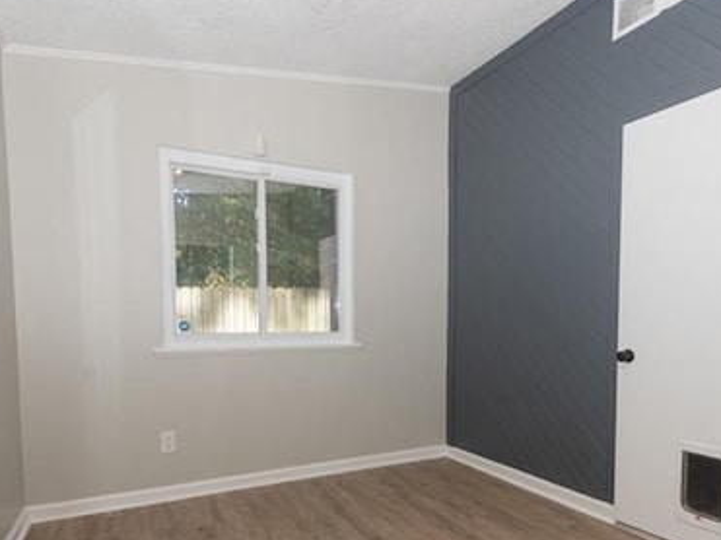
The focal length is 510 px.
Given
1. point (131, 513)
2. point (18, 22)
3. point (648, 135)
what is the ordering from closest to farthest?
point (648, 135) < point (18, 22) < point (131, 513)

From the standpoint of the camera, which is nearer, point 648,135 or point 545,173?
point 648,135

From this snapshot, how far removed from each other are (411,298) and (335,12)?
2.04 meters

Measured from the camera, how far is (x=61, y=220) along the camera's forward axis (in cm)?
310

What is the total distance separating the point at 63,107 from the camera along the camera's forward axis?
3.05 m

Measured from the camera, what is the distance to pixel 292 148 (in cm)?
348

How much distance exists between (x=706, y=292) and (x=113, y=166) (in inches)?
127

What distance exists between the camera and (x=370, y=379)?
12.2 ft

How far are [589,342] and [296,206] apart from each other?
2104mm

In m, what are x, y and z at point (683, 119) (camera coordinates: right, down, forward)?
(1.44, -0.67, 2.08)

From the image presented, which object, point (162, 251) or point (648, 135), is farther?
point (162, 251)

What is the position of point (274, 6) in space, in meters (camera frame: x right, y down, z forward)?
(-0.43, -1.37, 2.54)

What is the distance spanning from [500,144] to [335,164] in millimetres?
1154

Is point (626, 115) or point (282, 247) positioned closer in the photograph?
point (626, 115)

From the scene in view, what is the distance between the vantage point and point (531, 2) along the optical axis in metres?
2.51

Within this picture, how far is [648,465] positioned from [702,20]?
2.02m

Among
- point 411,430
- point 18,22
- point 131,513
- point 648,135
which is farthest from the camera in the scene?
point 411,430

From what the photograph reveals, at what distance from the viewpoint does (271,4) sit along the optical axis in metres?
2.52

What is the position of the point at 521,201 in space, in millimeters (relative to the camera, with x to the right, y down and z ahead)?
(1026, -444, 3091)

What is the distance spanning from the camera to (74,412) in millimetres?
3206

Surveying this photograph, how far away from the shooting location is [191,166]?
11.0 feet

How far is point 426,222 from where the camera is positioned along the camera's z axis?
12.4 feet

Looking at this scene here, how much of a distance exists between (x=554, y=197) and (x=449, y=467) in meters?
2.03
